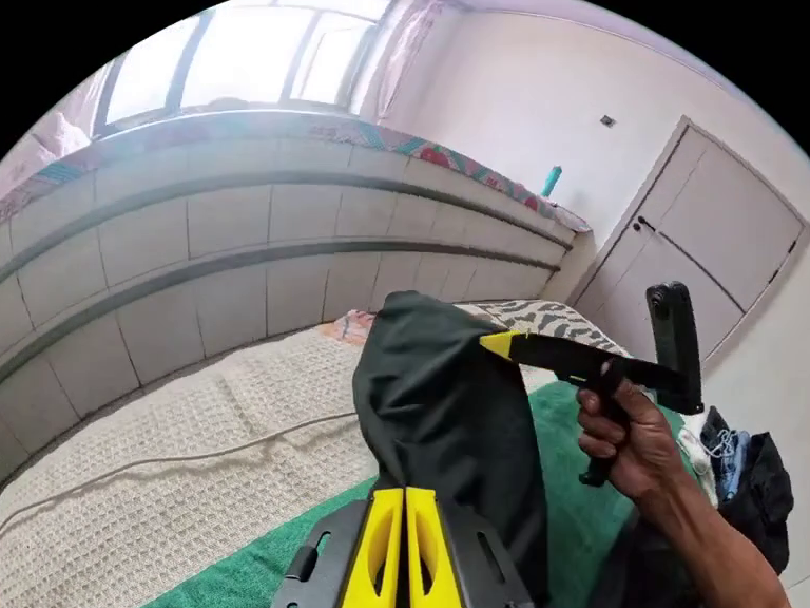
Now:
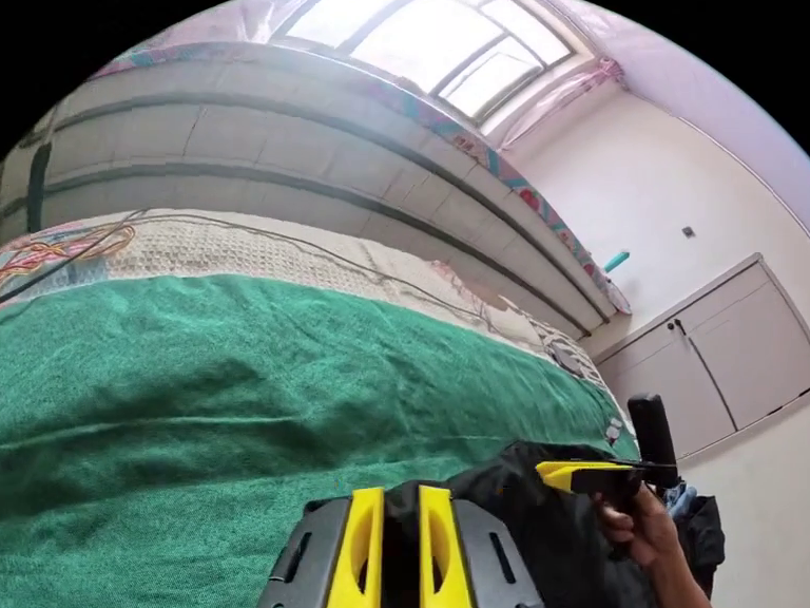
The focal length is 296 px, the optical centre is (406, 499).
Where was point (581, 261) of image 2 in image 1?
[519, 198]
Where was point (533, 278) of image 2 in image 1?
[475, 241]
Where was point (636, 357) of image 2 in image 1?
[615, 273]
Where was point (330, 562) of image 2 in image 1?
moved
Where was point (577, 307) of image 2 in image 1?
[534, 248]
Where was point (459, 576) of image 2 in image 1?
moved
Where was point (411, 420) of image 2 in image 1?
out of view
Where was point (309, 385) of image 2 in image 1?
out of view
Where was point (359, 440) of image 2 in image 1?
out of view
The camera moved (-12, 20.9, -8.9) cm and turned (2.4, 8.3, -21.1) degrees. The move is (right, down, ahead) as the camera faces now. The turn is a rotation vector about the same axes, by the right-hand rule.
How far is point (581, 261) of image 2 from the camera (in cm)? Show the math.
In image 1: (519, 198)
Lens distortion: too large to triangulate
Depth ≈ 118.6 cm
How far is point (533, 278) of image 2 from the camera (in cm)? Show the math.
In image 1: (475, 241)
Lens distortion: too large to triangulate
Depth ≈ 130.5 cm
